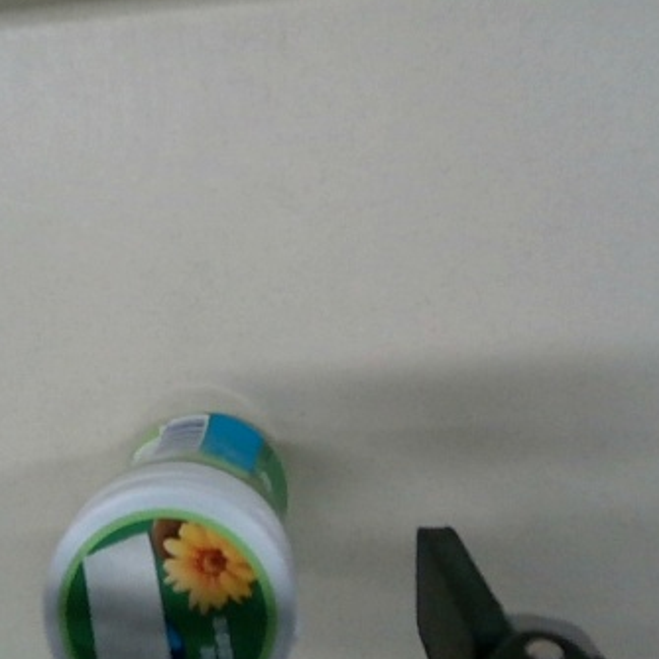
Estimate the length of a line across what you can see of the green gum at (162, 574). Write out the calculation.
Real size ~ 5.1 cm
Edge pixels: (48, 574), (292, 574)
Apparent size = 292 - 48 = 244 px
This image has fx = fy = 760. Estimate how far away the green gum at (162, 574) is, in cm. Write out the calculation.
Distance from the camera = focal length * real size / apparent size = 760 * 5.1 / 244 = 15.9 cm
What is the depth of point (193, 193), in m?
0.24
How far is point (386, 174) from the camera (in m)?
0.24
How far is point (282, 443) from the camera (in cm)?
24.0
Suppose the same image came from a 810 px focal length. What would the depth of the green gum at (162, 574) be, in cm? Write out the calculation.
Distance from the camera = focal length * real size / apparent size = 810 * 5.1 / 244 = 16.9 cm
